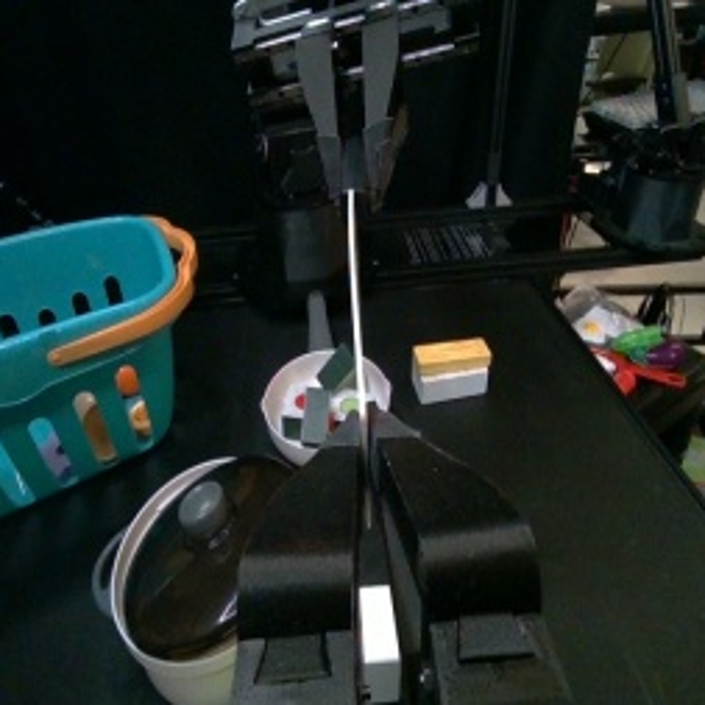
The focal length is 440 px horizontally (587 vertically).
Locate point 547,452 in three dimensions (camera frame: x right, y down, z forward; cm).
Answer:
(19.0, 7.3, 42.2)

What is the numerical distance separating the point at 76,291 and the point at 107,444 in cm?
15.1

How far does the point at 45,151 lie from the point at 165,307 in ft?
1.880

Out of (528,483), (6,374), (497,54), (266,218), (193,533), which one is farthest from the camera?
(497,54)

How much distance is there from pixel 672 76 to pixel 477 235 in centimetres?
31.8

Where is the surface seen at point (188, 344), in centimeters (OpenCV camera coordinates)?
(-21.2, -0.8, 56.3)

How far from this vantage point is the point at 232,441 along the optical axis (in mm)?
441

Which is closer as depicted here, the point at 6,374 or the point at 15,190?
the point at 6,374

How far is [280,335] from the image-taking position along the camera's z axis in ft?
1.867

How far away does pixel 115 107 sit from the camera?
2.339 feet

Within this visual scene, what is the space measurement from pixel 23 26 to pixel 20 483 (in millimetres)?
570

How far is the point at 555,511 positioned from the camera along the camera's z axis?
376 mm

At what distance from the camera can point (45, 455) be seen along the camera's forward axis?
0.372 m

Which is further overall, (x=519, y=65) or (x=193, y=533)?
(x=519, y=65)

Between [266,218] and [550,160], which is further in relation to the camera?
[550,160]

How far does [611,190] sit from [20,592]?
2.894ft

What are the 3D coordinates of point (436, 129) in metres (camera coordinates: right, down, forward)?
(0.153, -0.306, 0.797)

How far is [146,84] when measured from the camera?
0.703 meters

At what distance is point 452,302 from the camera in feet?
2.045

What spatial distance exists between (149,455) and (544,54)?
755 mm

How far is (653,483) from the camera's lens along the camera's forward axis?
1.291 ft

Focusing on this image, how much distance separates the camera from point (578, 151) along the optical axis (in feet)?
2.700

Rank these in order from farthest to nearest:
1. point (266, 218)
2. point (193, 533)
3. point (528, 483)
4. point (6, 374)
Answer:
1. point (266, 218)
2. point (528, 483)
3. point (6, 374)
4. point (193, 533)
